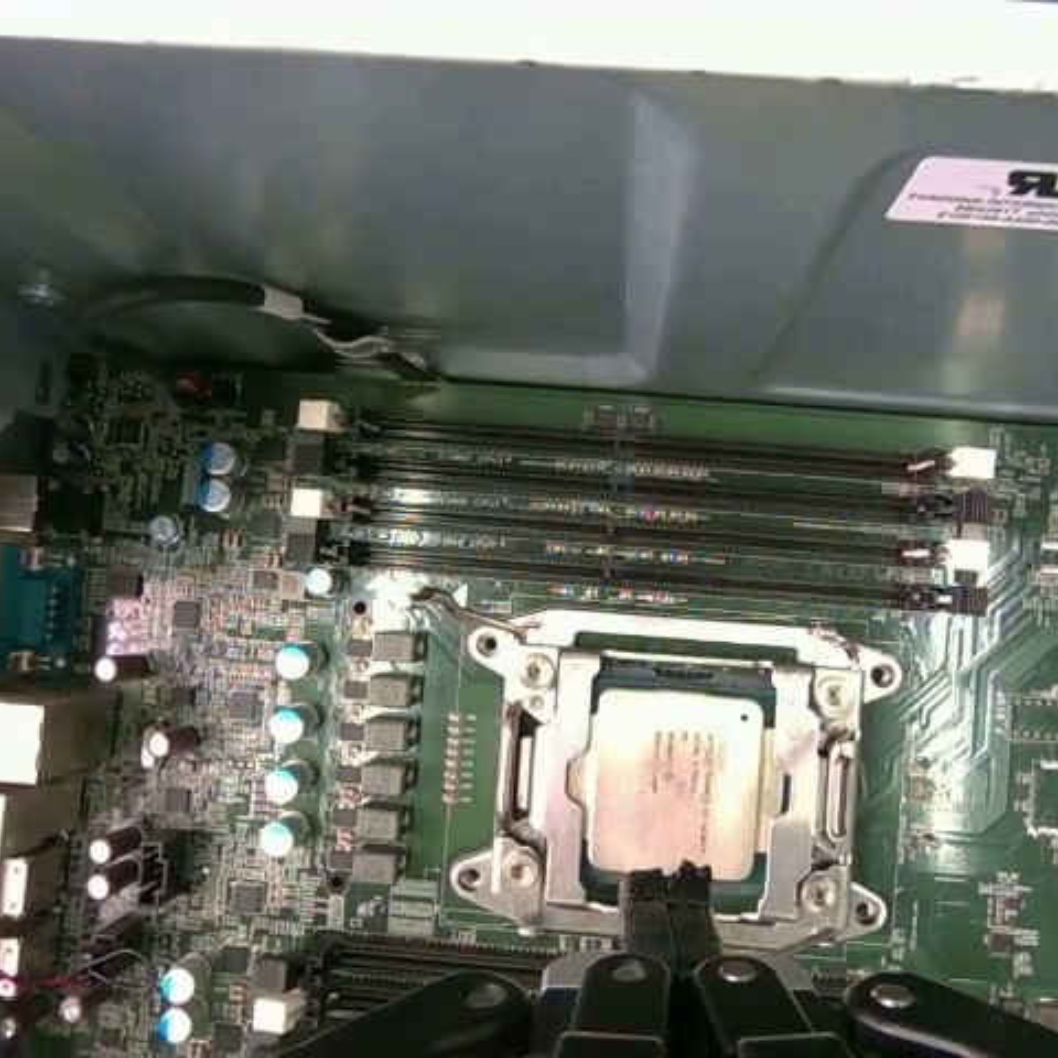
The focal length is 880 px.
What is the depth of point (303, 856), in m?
0.210
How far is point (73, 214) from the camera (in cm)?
13.6
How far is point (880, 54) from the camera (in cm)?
6.3
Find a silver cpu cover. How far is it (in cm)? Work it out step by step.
Pixel: (715, 761)
Edge pixels: (502, 767), (854, 791)
Size in pixels = √((854 - 502)² + (791 - 767)²) = 353 px
Real size ≈ 8.1 cm
Depth = focal length × real size / size in pixels = 880 × 8.1 / 353 = 20.2 cm
